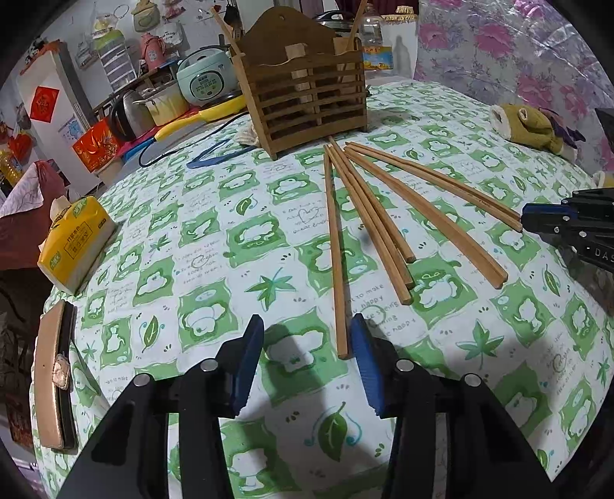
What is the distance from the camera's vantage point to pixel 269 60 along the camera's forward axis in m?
0.179

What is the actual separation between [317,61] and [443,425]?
0.327m

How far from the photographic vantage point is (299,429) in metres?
0.094

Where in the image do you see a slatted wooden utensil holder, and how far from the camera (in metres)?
(307,100), 0.227 metres

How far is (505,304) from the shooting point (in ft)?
0.362

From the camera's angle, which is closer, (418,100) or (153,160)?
(418,100)

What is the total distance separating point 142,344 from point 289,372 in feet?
0.373

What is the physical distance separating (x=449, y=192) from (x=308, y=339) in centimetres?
17.6

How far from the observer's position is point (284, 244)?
17.2cm

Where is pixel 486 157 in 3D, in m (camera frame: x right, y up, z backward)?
(0.219, 0.129, -0.208)

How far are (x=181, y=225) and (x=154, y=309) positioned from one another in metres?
0.095

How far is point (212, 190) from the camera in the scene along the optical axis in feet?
0.787

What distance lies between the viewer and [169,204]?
24.4 cm

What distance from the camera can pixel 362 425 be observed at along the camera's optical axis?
91mm

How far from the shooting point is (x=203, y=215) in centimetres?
21.4

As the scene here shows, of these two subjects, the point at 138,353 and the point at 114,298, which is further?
the point at 114,298

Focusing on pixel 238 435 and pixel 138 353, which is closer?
pixel 238 435

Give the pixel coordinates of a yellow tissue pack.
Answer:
(75, 241)

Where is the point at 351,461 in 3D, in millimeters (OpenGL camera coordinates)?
(20, -92, -79)

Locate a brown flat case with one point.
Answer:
[53,376]
